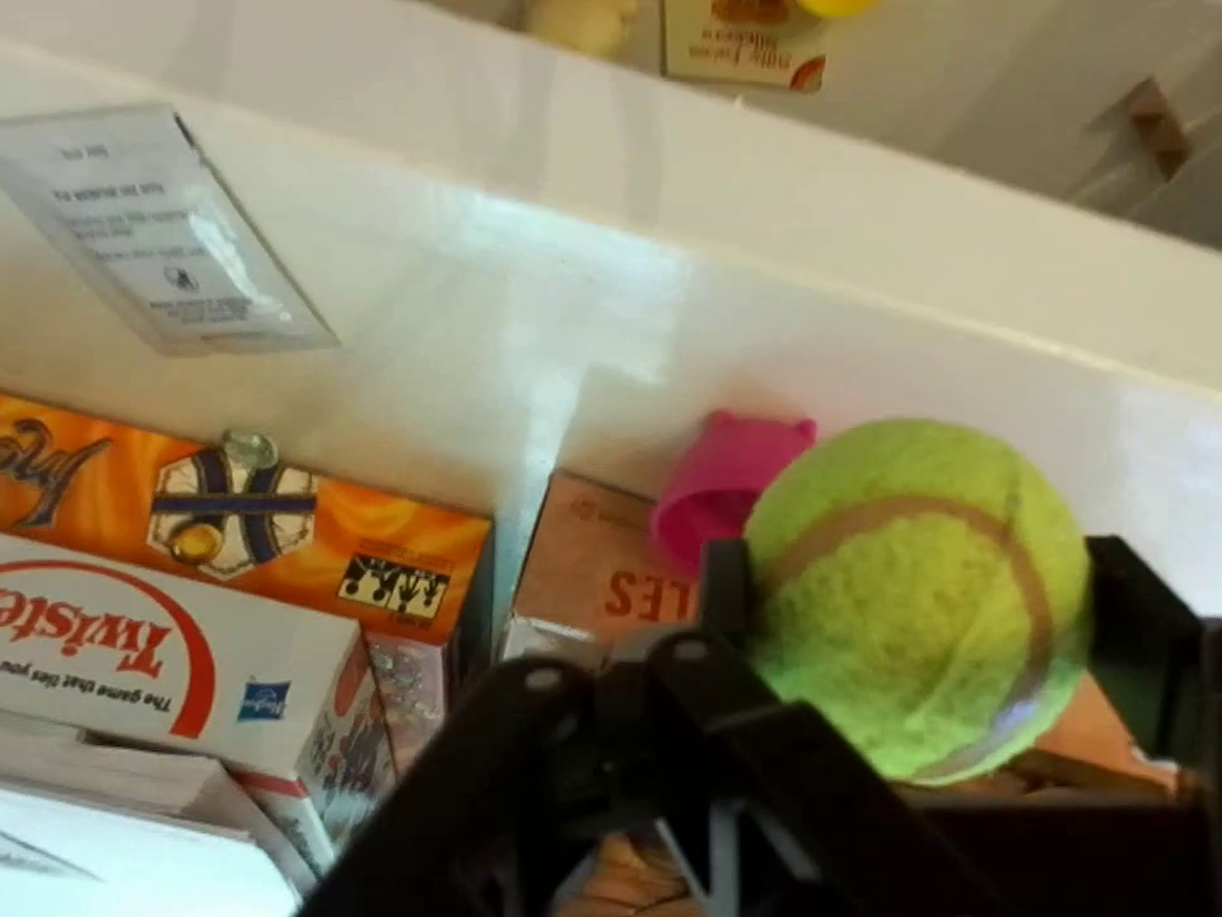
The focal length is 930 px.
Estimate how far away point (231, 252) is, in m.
0.250
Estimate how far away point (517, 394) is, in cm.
28.7
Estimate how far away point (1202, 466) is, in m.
0.273
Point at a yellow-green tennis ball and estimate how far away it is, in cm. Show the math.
Position in the image: (913, 533)
Edges: (776, 479), (1066, 704)
Span in the image = sqrt((1066 - 776)^2 + (704 - 479)^2) = 367 px
True span: about 5.7 cm
Distance = focal length * true span / span in the image = 930 * 5.7 / 367 = 14.4 cm
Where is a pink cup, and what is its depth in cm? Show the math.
Position in the image: (744, 450)
Edges: (663, 553), (767, 421)
Span in the image = sqrt((767 - 663)^2 + (553 - 421)^2) = 168 px
True span: about 5.3 cm
Distance = focal length * true span / span in the image = 930 * 5.3 / 168 = 29.3 cm
